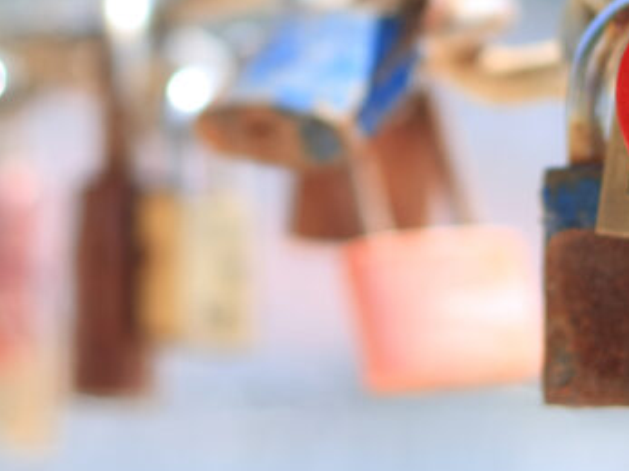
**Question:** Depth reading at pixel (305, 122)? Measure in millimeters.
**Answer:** 526 mm

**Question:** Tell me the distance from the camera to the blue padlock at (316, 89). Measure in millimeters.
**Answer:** 526 mm

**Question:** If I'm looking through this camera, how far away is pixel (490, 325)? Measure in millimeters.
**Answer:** 556 mm

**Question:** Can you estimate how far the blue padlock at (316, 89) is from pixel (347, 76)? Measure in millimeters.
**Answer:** 7 mm

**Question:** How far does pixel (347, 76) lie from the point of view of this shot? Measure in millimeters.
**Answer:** 529 mm

